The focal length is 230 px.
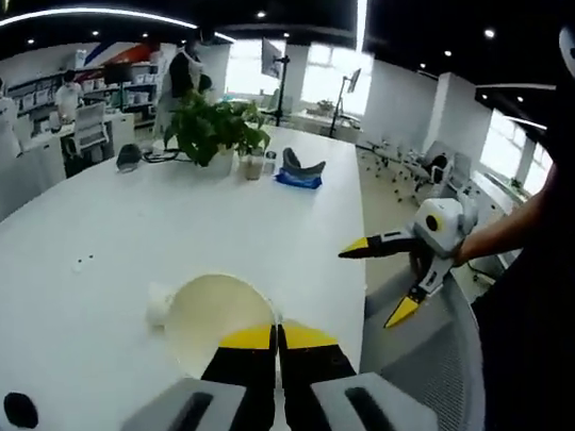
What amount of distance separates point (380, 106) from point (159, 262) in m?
5.710

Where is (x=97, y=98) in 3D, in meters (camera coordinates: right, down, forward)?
(-4.109, -2.612, 3.087)

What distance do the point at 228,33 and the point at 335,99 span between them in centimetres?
361.2

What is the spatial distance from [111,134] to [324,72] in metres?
4.879

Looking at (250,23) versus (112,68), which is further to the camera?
(250,23)

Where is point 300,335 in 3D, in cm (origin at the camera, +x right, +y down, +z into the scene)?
(0.7, 5.4, 9.1)

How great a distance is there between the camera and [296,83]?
502.9 cm

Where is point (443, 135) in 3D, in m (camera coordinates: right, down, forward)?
(3.429, -1.730, 3.829)

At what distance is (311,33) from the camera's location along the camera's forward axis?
170.61 inches

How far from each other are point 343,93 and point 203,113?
106.61 inches

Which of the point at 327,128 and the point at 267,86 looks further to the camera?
the point at 267,86

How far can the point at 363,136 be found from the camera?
511.5cm

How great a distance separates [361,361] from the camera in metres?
0.333

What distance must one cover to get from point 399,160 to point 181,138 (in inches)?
150.67

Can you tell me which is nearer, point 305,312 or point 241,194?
point 305,312

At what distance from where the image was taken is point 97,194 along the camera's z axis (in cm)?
58.7

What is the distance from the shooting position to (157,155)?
0.940 meters

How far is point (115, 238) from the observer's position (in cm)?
44.0

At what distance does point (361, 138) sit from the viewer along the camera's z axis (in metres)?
5.164

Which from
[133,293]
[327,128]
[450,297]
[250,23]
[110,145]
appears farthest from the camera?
[250,23]

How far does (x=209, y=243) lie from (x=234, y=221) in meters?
0.111

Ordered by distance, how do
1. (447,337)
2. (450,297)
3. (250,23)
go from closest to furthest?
(447,337) < (450,297) < (250,23)

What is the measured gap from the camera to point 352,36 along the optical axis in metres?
3.705
